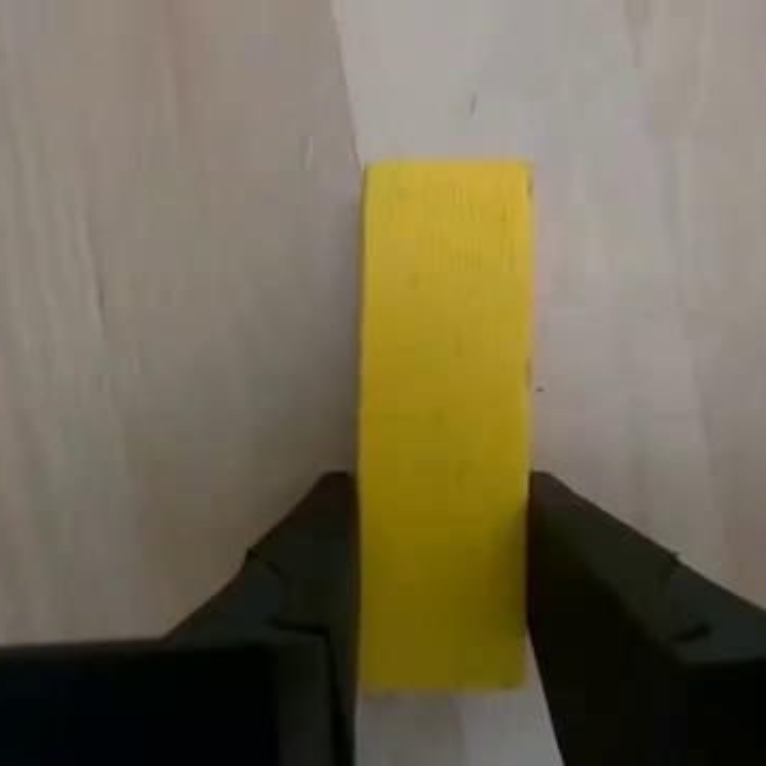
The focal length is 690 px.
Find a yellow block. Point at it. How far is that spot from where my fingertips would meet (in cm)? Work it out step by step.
Where the fingertips would meet: pixel (450, 503), depth ≈ 10.9 cm
Yellow block: pixel (445, 209), depth ≈ 9.0 cm
Ahead = object depth - fingertip depth = 9.0 - 10.9 = -1.9 cm
Right of the fingertips ≈ -0.2 cm
Down from the fingertips ≈ -4.1 cm
Distance = √(ahead² + right² + down²) = √((-1.9)² + (-0.2)² + (-4.1)²) = 4.5 cm
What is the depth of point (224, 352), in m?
0.108
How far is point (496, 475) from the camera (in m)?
0.089
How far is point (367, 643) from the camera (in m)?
0.089
